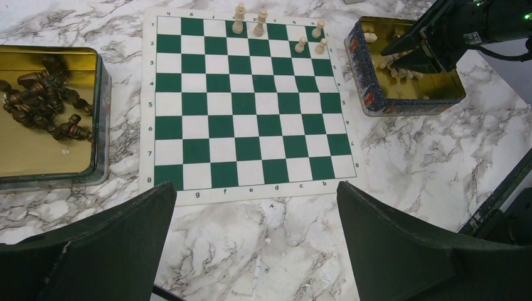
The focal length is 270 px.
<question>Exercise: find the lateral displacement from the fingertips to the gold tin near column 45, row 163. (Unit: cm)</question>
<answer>Best guess: 27.1 cm left.</answer>
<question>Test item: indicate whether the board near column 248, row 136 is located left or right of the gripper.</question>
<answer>It's left for the board near column 248, row 136.</answer>
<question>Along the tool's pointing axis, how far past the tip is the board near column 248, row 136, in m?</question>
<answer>0.202 m along the approach axis.</answer>
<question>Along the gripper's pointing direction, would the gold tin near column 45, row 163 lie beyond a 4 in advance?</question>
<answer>Yes.</answer>
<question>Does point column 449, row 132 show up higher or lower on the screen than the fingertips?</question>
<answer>Point column 449, row 132 is higher in the picture.</answer>
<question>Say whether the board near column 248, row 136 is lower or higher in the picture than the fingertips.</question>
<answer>The board near column 248, row 136 is higher in the picture.</answer>
